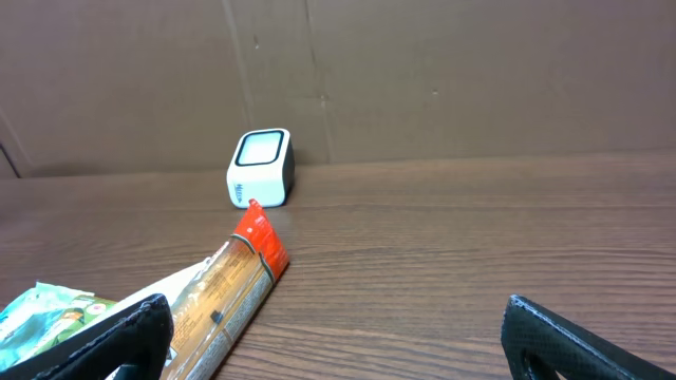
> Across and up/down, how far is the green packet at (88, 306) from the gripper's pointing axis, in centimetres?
Move the gripper 23.3 cm to the left and 16.2 cm down.
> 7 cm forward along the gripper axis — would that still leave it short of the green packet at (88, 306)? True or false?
true
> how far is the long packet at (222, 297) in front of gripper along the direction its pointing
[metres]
I'd say 0.163 m.
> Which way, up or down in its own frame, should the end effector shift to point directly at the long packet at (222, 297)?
In the tool frame, the vertical direction toward the long packet at (222, 297) is down.
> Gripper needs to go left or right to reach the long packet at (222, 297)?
Left, judging by the image.
